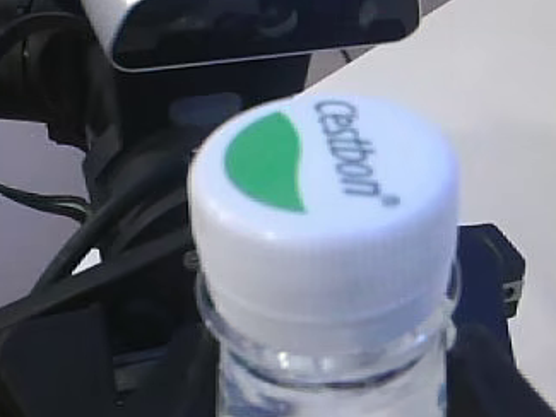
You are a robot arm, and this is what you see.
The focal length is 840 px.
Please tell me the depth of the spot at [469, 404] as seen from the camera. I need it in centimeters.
9.3 centimeters

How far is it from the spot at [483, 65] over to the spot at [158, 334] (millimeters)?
599 millimeters

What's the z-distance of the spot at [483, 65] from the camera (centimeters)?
75.1 centimeters

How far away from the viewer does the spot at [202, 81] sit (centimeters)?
23.7 centimeters

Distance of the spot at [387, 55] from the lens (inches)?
33.0 inches

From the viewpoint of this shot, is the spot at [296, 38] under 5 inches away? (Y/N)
N

